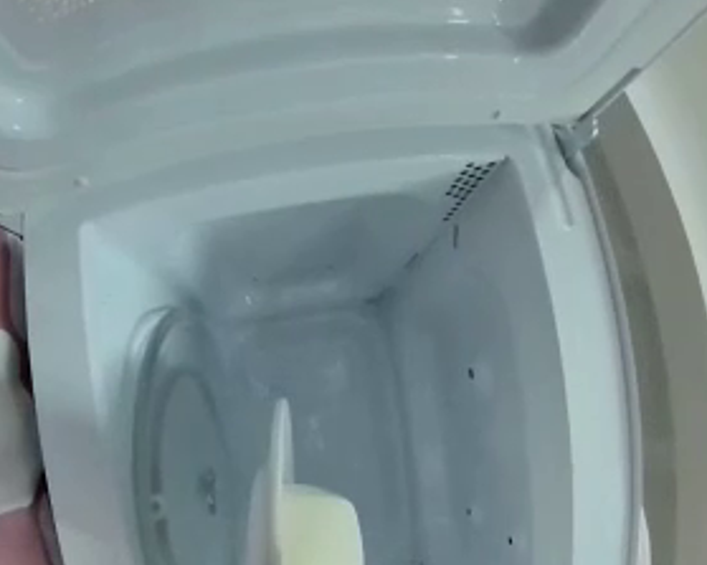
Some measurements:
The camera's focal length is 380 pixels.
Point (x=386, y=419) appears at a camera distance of 37.3cm.
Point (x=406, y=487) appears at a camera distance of 34.9cm.
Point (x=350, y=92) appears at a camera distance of 12.3cm.
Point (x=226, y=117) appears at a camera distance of 11.9cm.
